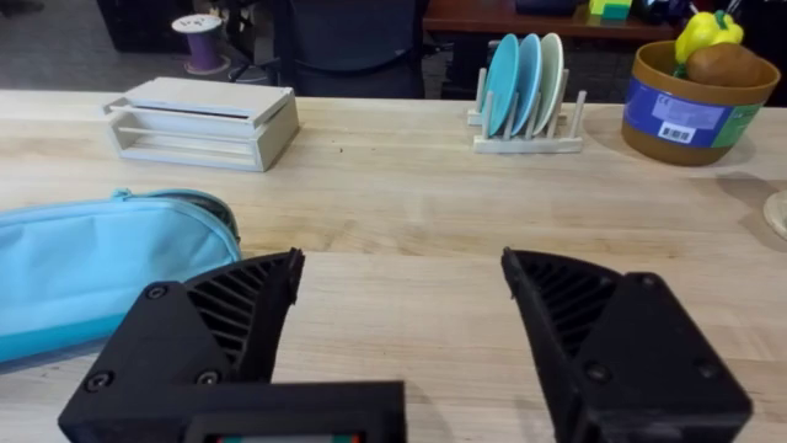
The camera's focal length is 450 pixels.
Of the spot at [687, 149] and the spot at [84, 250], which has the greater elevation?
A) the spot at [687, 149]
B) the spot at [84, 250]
B

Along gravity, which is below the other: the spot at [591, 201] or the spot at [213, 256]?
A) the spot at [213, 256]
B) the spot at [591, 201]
B

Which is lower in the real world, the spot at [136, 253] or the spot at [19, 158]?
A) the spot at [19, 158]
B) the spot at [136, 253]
A

